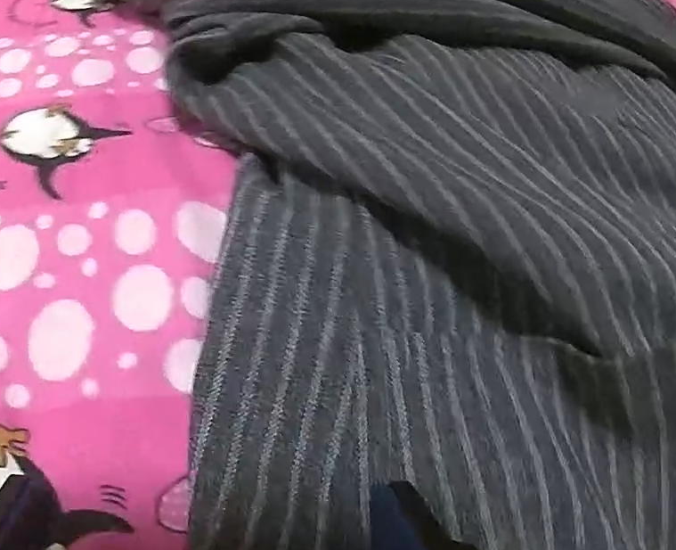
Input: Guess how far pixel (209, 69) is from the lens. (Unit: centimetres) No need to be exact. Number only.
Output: 21
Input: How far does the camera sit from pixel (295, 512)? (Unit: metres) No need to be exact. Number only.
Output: 0.11
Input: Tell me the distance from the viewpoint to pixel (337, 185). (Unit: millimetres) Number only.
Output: 179
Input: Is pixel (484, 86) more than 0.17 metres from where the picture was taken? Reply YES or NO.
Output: YES
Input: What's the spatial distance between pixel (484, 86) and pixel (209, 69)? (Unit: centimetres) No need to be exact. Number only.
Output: 12
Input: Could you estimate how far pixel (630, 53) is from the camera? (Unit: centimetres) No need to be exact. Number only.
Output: 28
